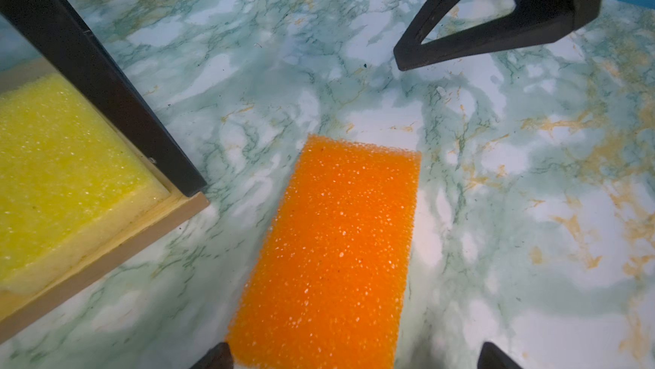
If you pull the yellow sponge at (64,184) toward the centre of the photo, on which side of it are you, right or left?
Right
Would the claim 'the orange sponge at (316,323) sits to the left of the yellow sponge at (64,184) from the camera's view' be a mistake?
Yes
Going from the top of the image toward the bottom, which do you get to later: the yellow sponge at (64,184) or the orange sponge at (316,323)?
The orange sponge
